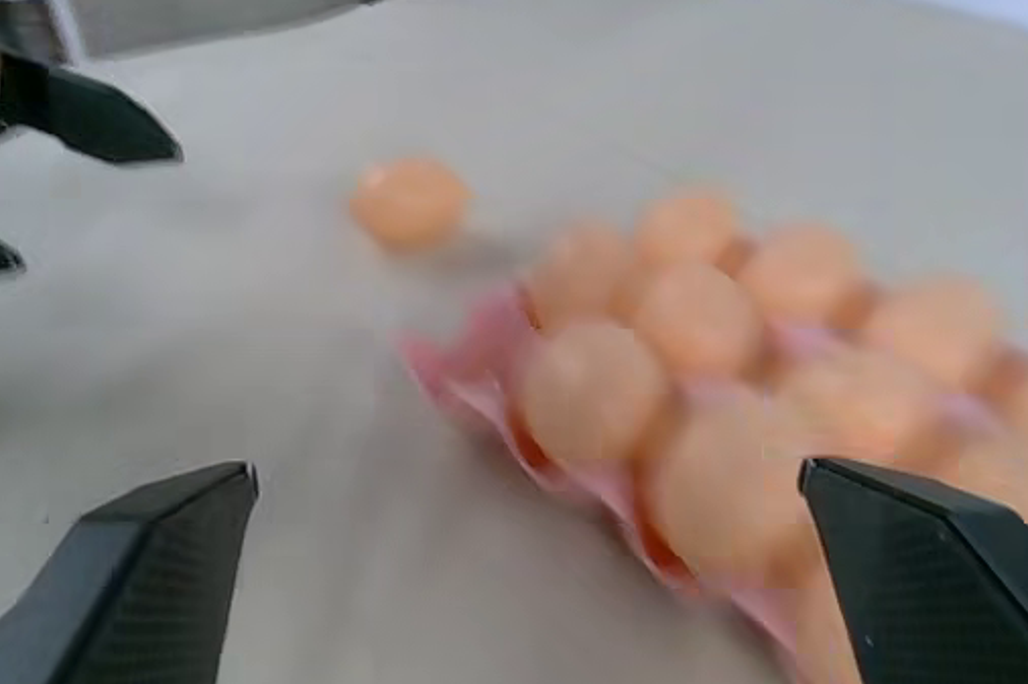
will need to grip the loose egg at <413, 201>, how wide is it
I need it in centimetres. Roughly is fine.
5 centimetres
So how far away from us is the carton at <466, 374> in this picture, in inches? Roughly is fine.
10 inches
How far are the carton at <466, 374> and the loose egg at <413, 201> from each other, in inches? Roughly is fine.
4 inches
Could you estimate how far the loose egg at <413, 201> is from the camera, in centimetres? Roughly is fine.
32 centimetres
